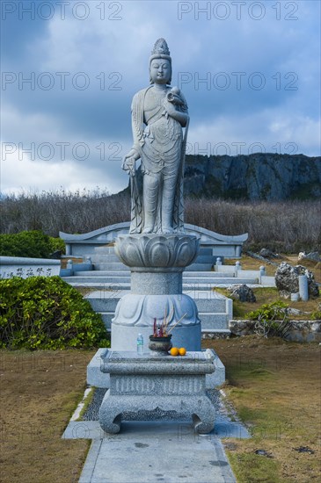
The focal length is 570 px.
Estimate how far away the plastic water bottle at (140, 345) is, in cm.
541.6
